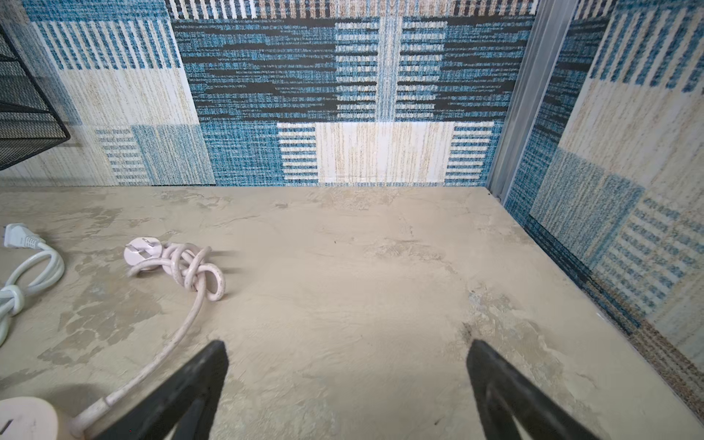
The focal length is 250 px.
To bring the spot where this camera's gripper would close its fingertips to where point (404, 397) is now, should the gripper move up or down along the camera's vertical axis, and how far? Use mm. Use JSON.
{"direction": "down", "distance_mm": 80}

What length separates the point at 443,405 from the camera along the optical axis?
18.7 centimetres

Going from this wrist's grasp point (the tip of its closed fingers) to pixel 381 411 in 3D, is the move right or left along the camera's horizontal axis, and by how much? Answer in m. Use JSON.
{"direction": "right", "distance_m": 0.026}

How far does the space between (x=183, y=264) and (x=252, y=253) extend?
0.078 metres

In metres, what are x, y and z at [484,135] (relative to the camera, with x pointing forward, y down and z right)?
(0.454, -0.139, 0.250)

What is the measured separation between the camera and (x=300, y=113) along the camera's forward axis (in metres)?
0.444

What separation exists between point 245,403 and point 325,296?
0.358 ft

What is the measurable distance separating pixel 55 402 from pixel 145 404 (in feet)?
0.744

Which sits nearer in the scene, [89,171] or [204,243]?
[204,243]

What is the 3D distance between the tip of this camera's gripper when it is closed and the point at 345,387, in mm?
128

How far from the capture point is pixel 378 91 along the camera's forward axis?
0.424 metres

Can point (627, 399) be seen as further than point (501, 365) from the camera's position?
Yes

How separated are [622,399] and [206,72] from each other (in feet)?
2.015

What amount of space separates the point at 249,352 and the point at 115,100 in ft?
1.603

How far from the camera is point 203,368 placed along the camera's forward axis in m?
0.081

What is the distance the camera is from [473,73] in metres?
0.407

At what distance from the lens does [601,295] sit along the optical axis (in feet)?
0.976

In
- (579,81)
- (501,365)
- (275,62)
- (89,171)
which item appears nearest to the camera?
(501,365)

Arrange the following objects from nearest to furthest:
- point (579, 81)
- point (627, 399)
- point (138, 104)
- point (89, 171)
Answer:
1. point (627, 399)
2. point (579, 81)
3. point (138, 104)
4. point (89, 171)

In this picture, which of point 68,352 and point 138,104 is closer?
point 68,352

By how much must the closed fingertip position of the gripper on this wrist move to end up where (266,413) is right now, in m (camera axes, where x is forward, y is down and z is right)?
(0.088, 0.085, -0.059)

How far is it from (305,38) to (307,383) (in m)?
0.433

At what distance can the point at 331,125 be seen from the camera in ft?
1.485

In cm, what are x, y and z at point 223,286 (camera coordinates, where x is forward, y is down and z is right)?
(25.1, 6.6, -12.6)

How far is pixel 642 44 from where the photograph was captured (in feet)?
0.837

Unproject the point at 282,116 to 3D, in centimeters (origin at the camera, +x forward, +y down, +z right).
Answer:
(44.6, -16.9, -11.8)

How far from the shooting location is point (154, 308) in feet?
0.839
